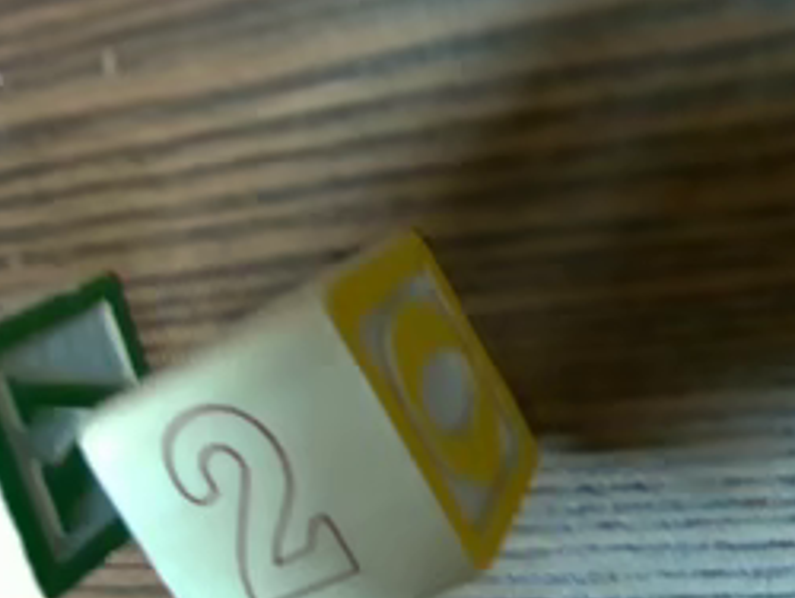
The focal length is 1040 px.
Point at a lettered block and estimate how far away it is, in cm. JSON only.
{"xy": [316, 459], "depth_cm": 9.0}
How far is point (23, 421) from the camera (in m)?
0.108
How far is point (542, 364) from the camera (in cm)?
11.6
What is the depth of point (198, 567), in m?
0.094
